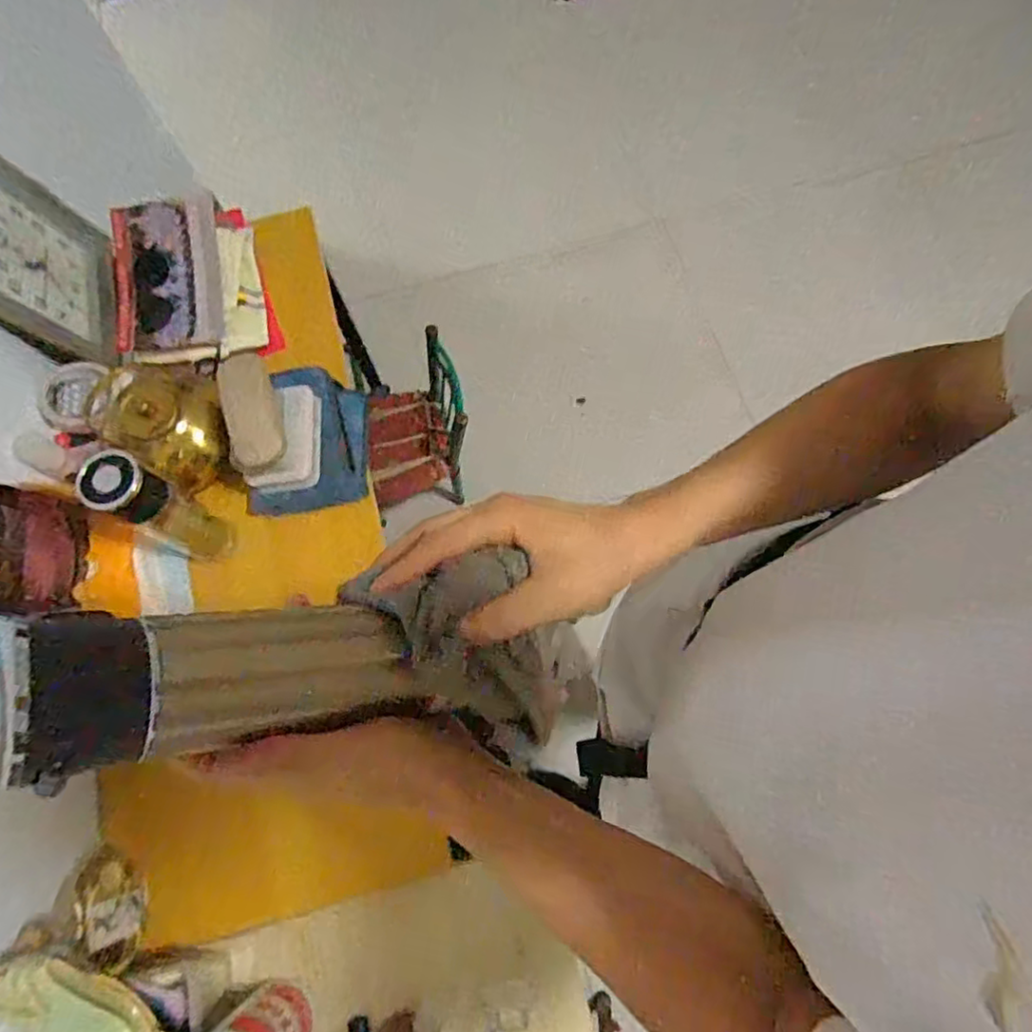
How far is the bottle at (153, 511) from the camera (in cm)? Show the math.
Edge pixels: (78, 468), (232, 546)
Real size ≈ 20.4 cm
Size in pixels = √((232 - 78)² + (546 - 468)²) = 173 px
Focal length ≈ 650 px
Depth = focal length × real size / size in pixels = 650 × 20.4 / 173 = 76.6 cm
